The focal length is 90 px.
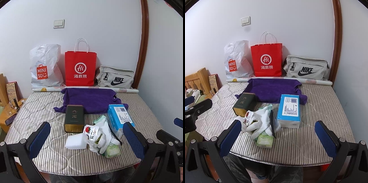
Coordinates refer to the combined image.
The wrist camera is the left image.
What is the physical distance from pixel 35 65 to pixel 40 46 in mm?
141

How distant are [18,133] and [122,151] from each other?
1.545 feet

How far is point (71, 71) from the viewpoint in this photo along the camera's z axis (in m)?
0.62

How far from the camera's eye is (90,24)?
1.813 feet

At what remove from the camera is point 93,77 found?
677mm

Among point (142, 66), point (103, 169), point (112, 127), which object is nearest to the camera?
point (103, 169)

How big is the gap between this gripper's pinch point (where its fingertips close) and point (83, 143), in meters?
0.18

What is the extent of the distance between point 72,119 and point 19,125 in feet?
0.94

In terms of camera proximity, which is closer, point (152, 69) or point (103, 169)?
point (103, 169)

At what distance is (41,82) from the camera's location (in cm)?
54.4

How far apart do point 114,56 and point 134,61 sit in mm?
244

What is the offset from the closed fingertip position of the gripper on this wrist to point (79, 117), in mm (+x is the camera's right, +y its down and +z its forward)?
(-42, 60, 212)

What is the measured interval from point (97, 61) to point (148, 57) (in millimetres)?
523

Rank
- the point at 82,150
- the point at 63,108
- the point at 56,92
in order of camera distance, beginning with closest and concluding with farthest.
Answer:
the point at 82,150
the point at 63,108
the point at 56,92

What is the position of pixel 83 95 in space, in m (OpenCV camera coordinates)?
(-0.054, 0.030, 0.580)

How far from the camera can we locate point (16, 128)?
274 mm

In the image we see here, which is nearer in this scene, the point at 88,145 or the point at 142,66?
the point at 88,145

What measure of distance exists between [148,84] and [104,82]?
0.46m

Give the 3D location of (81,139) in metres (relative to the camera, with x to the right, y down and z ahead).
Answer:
(-0.033, 0.159, 0.256)

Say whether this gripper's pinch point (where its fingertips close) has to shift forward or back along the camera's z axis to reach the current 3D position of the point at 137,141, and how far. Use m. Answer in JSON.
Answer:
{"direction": "back", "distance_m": 0.059}

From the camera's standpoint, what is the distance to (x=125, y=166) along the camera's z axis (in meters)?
0.22

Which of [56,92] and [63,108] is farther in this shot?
[56,92]

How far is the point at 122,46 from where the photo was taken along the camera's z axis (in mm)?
698

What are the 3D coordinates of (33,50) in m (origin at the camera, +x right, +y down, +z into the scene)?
(-0.401, -0.301, 0.465)

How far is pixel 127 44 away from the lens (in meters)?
0.69

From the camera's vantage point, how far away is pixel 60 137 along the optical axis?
0.994 ft

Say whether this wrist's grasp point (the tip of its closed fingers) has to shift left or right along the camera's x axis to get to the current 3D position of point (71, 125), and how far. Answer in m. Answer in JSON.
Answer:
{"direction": "left", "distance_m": 0.068}
